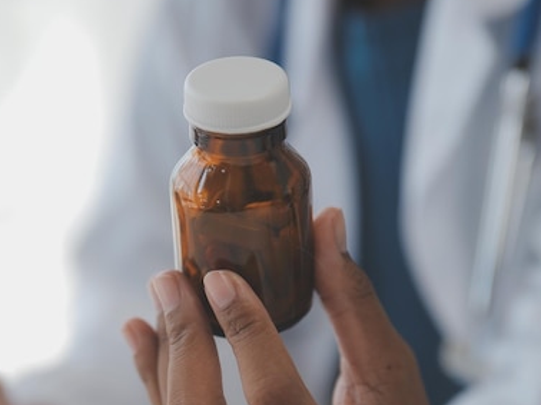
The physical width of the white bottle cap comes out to 3.7 cm.
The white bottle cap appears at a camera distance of 59.9 cm.
